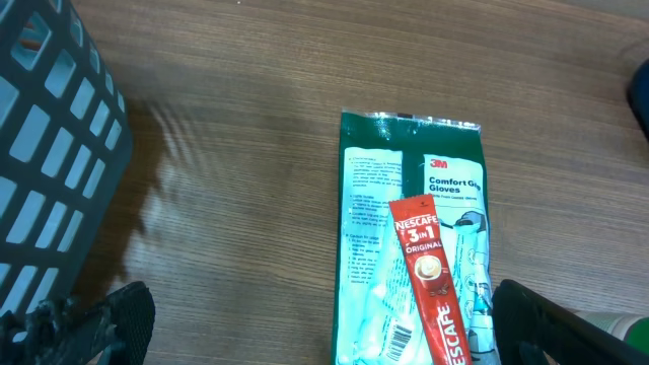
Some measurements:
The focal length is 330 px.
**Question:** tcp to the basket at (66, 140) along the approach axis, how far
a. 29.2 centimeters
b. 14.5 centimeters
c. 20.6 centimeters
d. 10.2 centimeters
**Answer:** d

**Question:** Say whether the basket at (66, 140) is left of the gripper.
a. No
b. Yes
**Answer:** b

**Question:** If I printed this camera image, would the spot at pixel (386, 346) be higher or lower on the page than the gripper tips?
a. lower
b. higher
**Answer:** a

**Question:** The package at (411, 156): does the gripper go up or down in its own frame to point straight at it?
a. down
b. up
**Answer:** a

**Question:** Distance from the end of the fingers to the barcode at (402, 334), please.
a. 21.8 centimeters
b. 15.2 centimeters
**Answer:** b

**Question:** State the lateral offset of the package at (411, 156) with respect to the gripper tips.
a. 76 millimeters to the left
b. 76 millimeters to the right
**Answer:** b

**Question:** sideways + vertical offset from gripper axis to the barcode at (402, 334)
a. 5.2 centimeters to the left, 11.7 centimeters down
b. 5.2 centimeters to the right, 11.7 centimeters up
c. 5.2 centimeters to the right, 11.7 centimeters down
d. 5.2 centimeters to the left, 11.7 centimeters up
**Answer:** c

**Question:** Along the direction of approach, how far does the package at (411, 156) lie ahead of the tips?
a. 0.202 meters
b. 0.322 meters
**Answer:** a

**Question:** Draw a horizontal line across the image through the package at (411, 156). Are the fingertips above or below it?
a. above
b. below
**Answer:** b

